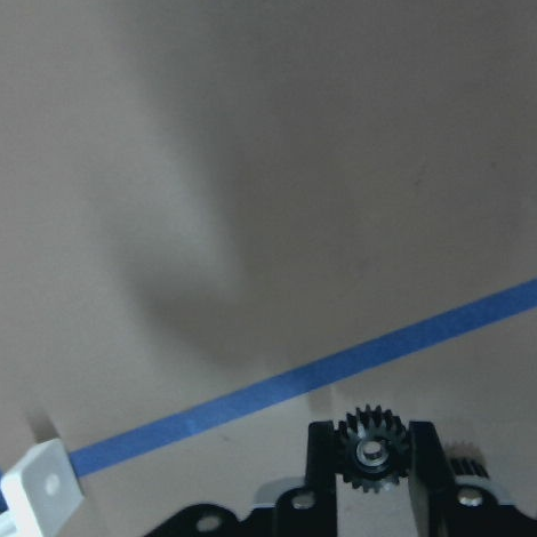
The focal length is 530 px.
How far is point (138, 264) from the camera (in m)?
0.167
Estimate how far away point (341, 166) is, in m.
0.165
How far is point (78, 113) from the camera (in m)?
0.157
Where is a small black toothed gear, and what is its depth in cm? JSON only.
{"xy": [368, 467], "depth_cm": 13.5}
